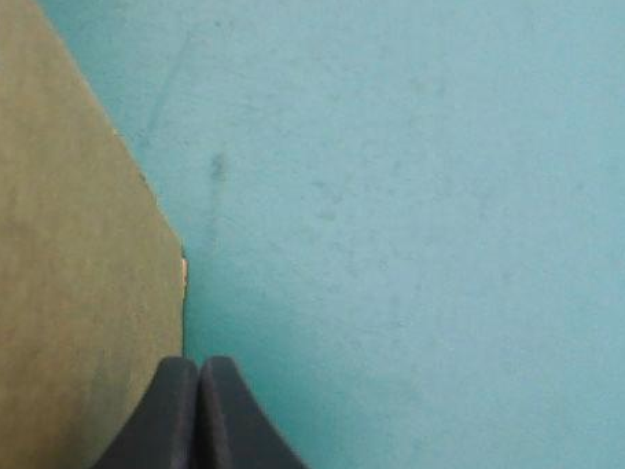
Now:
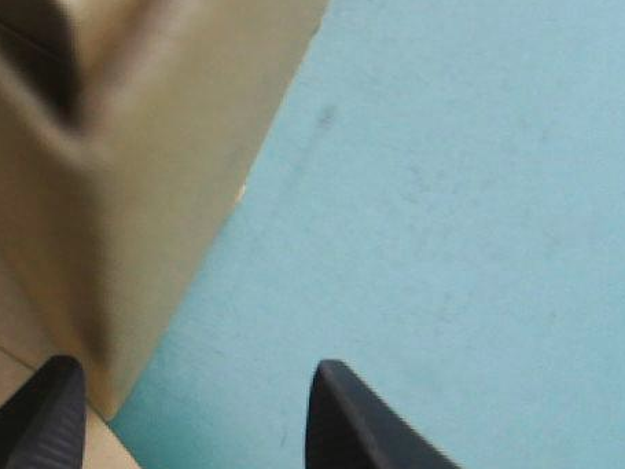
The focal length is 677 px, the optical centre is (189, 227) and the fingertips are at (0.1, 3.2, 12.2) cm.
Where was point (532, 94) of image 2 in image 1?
[414, 48]
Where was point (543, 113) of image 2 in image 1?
[430, 64]
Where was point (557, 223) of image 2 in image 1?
[483, 178]
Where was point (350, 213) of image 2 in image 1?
[273, 256]
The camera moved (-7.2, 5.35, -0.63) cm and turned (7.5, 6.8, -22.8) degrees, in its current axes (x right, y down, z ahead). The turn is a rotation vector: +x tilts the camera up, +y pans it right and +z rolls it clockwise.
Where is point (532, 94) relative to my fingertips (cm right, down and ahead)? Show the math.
Same point in image 1: (414, 48)
Lens distortion: small
With the camera's turn undone = (414, 48) rotated by (-7.5, -6.8, 22.8) degrees = (358, 222)
Disparity in x = 358 - 532 = -174 px
Pixels from centre = 358 - 189 = 169 px
Depth = (focal length · move right - pixels from centre · move ahead) / disparity = (677 · (-7.2) - 169 · (-0.63)) / (-174) = (-4874.4 - (-106.47)) / (-174) = -4767.93 / (-174) = 27.4 cm
Right of the camera ≈ 13.7 cm
Down from the camera ≈ -5.3 cm
From the fingertips = (right, down, depth) - fingertips = (13.7, -5.3, 27.4) - (0.1, 3.2, 12.2) = (13.6, -8.5, 15.2) cm
Between the fingers? no
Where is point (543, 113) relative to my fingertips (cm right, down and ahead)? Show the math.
Same point in image 1: (430, 64)
Lens distortion: small
With the camera's turn undone = (430, 64) rotated by (-7.5, -6.8, 22.8) degrees = (367, 242)
Disparity in x = 367 - 543 = -176 px
Pixels from centre = 367 - 189 = 178 px
Depth = (focal length · move right - pixels from centre · move ahead) / disparity = (677 · (-7.2) - 178 · (-0.63)) / (-176) = (-4874.4 - (-112.14)) / (-176) = -4762.26 / (-176) = 27.1 cm
Right of the camera ≈ 14.0 cm
Down from the camera ≈ -4.5 cm
From the fingertips = (right, down, depth) - fingertips = (14.0, -4.5, 27.1) - (0.1, 3.2, 12.2) = (13.9, -7.7, 14.9) cm
Between the fingers? no
